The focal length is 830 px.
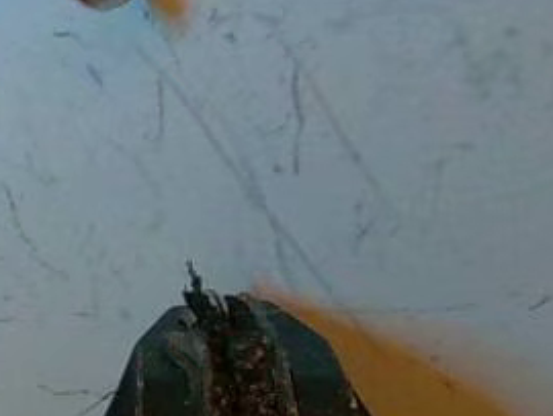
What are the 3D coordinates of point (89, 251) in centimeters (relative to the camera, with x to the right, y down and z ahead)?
(-3.0, 0.7, 13.2)

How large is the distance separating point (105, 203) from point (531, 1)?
0.215 ft

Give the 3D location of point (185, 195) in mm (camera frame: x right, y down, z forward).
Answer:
(-13, -2, 121)

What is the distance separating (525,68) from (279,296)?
0.044m

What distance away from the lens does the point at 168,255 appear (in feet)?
0.412

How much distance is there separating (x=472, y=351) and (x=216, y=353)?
38mm

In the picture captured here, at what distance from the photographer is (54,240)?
0.440 ft

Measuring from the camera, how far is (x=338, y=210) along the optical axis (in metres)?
0.114

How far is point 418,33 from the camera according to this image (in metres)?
0.103

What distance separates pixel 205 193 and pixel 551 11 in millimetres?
50

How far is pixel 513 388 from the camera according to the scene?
0.366 ft

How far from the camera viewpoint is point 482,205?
0.351 ft

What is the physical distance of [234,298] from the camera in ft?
0.322

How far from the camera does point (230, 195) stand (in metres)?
0.119

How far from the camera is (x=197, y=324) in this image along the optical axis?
9.5 cm

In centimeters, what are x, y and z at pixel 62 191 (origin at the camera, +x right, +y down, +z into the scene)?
(-3.4, -0.3, 13.0)

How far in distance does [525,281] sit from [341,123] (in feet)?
0.097
